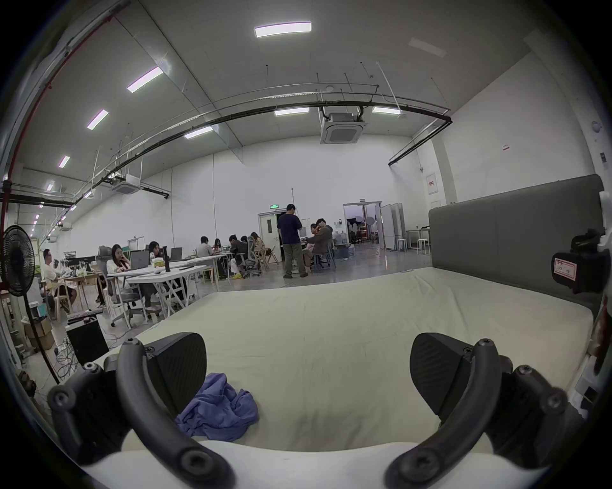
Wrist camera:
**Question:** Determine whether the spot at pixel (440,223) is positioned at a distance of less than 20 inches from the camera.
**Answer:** No

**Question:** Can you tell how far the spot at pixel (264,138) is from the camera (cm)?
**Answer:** 676.4 centimetres

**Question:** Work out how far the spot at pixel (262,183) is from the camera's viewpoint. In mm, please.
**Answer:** 7099 millimetres

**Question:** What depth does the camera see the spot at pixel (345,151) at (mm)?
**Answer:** 7109 millimetres

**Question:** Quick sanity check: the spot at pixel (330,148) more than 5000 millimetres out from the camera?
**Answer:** Yes

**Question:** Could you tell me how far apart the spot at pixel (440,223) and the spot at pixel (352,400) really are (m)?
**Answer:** 1.417 metres

